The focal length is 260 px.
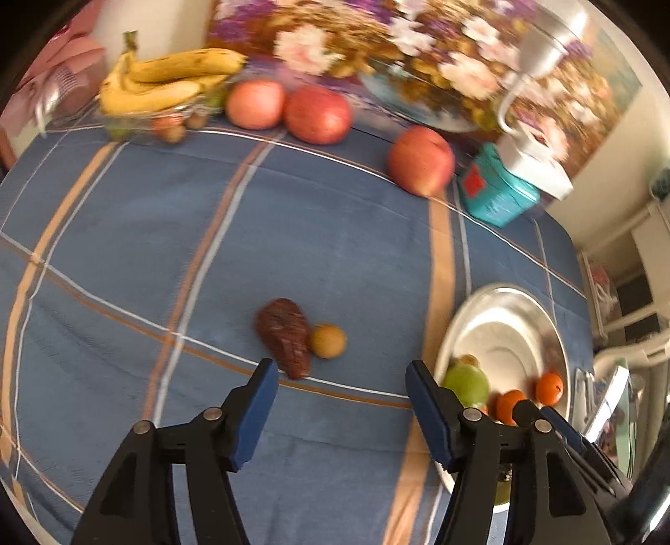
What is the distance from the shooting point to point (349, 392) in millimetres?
181

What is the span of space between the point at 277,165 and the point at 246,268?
0.119 metres

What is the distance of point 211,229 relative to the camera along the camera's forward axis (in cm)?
19.5

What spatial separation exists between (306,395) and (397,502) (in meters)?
0.123

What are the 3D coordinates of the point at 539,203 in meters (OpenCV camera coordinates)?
(0.337, -0.152, 0.314)

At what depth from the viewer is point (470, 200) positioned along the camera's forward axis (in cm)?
28.8

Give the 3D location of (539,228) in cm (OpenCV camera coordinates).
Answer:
(37.1, -12.2, 35.8)

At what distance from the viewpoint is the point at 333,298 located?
0.202 m

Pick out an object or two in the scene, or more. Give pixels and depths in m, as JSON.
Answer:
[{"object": "bench", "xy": [292, 234], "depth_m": 0.211}, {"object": "dark red-brown fruit", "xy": [284, 335], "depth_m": 0.161}, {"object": "small round tan fruit", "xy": [329, 341], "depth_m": 0.172}]

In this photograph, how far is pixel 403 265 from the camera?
22.6cm

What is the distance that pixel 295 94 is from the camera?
0.221 m

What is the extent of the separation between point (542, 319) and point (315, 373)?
26.5cm

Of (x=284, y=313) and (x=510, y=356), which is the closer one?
(x=284, y=313)

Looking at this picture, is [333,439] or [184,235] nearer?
[333,439]

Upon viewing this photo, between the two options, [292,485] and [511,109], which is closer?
[292,485]

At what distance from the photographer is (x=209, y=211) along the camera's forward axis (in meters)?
0.200

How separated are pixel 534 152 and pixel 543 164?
0.027 m

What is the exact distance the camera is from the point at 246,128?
244mm
